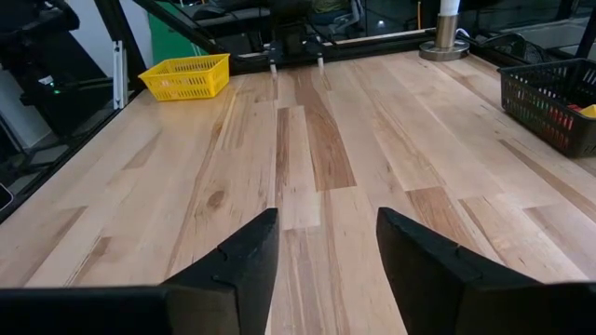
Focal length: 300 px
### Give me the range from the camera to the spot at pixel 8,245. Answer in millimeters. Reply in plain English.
The spot at pixel 8,245 appears at a camera distance of 312 millimeters.

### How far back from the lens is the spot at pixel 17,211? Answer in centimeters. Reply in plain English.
Measured from the camera, the spot at pixel 17,211 is 36.1 centimeters away.

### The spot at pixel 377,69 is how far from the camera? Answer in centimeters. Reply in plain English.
Relative to the camera, the spot at pixel 377,69 sits at a depth of 61.6 centimeters.

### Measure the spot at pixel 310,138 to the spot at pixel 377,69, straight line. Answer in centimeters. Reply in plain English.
Straight-line distance, the spot at pixel 310,138 to the spot at pixel 377,69: 29.4 centimeters.

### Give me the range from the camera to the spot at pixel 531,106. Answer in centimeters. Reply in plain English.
The spot at pixel 531,106 lies at roughly 34.9 centimeters from the camera.

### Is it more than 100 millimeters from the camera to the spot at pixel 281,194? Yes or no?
yes

